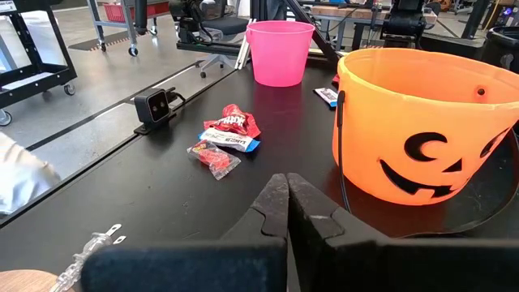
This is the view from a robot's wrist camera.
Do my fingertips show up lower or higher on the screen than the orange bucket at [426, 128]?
lower
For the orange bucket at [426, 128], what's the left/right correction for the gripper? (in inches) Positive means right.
+5.2
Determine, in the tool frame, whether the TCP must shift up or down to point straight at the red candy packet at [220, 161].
down
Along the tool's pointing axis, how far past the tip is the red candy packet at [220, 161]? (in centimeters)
21.3
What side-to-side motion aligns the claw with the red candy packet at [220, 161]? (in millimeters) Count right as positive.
-59
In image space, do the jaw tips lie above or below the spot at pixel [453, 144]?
below
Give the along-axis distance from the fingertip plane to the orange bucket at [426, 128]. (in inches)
4.5
